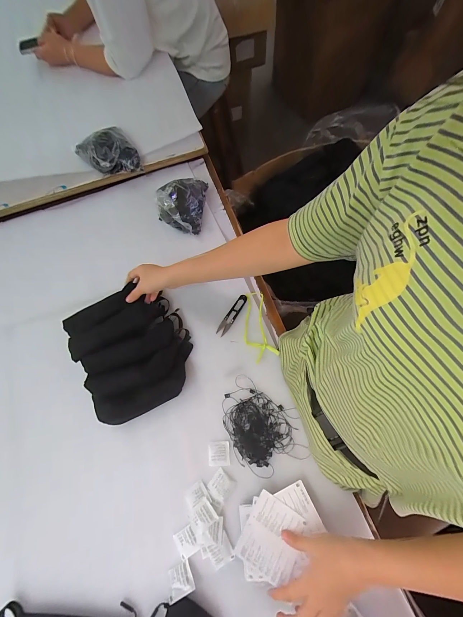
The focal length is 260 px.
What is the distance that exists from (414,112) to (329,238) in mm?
134

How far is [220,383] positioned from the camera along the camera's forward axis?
54.4 cm

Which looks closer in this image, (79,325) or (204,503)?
(204,503)

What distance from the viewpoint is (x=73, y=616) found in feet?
1.40

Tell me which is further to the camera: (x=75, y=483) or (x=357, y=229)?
(x=75, y=483)

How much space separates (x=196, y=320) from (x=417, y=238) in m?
0.46

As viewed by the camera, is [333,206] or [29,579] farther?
[29,579]

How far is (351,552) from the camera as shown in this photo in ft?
1.14

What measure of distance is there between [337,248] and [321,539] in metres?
0.41

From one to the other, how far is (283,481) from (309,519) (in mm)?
65

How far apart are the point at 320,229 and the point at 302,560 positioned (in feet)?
1.65

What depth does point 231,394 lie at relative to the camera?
534 mm

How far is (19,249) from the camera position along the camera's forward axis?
0.71m

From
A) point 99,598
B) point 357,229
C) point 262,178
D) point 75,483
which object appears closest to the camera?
point 357,229

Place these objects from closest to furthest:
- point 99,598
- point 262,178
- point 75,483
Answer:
point 99,598, point 75,483, point 262,178

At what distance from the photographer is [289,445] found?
491 millimetres

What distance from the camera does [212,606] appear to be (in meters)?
0.42

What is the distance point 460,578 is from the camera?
0.28m

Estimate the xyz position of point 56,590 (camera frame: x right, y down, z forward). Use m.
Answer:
(-0.294, 0.476, 0.443)

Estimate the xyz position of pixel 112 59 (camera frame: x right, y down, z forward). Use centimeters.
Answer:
(-37.5, -78.2, 82.6)

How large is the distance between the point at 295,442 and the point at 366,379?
30.0 cm

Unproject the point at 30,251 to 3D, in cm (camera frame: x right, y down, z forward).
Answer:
(-55.1, -15.6, 72.0)

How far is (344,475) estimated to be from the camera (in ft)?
1.31
